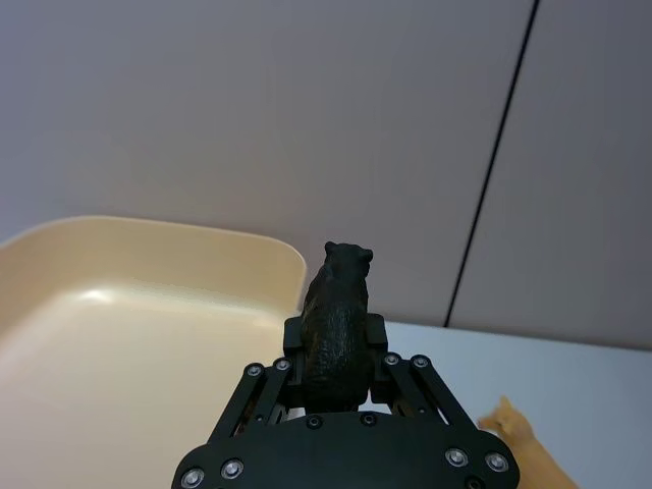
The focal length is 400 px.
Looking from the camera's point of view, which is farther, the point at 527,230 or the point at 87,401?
the point at 527,230

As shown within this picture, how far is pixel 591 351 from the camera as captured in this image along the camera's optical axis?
397 mm

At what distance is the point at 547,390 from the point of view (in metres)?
0.353

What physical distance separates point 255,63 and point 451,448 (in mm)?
295

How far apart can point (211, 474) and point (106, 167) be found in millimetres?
340

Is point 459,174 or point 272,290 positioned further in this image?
point 272,290

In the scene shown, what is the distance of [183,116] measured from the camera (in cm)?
33.4

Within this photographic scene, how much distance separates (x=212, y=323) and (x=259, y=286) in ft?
0.182

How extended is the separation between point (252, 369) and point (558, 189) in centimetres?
31.1

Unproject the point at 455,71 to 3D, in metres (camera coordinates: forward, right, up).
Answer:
(0.300, 0.096, 0.130)

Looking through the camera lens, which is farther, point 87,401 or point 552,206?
point 552,206

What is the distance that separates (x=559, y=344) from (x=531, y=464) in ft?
0.719

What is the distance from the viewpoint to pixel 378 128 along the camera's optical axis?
0.326 m

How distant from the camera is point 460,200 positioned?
13.81 inches

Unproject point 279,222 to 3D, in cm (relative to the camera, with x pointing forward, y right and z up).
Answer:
(37.6, -4.5, 2.0)

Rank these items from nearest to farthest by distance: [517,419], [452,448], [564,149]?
[452,448], [517,419], [564,149]

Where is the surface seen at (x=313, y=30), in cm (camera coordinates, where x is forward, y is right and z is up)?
(29.3, -1.1, 15.8)

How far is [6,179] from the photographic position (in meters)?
0.376

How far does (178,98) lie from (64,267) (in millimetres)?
196

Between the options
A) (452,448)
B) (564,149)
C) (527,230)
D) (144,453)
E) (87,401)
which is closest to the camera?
(452,448)

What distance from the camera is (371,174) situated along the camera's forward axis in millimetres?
346

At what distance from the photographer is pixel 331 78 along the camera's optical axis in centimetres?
30.9

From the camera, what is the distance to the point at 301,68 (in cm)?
30.7
